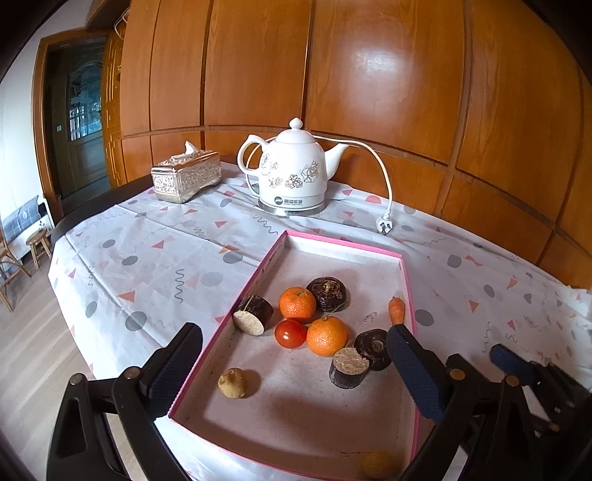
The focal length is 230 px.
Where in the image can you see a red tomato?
(291, 334)

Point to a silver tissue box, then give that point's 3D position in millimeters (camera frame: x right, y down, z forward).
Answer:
(187, 175), at (-258, -198, 482)

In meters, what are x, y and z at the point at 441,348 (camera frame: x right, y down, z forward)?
(0.179, 0.110, 0.216)

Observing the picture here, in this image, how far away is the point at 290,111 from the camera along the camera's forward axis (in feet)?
1.682

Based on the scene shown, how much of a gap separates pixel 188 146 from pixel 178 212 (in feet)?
0.657

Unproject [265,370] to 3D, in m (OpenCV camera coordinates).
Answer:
(-0.027, 0.105, 0.192)

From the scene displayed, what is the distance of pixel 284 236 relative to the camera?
347 mm

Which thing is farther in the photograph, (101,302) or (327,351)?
(101,302)

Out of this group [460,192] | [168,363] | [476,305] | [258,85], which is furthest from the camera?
[258,85]

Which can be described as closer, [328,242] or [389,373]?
[389,373]

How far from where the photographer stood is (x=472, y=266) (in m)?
0.338

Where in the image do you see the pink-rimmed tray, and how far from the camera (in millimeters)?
(222, 326), 200 millimeters

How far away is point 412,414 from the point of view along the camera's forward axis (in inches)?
5.65

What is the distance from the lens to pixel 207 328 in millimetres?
228

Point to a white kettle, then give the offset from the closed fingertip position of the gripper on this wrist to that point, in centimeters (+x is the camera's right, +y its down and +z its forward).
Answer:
[294,174], offset (0.2, -19.3, 28.0)

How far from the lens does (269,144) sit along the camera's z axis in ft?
1.401

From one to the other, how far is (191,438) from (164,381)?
0.417 feet

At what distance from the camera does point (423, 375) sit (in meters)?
0.066

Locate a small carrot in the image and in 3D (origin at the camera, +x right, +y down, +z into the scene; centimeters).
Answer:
[397, 310], at (12.1, 6.2, 24.3)

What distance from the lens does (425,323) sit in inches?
9.75

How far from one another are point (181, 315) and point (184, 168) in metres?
0.385

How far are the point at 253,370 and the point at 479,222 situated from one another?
0.590 metres
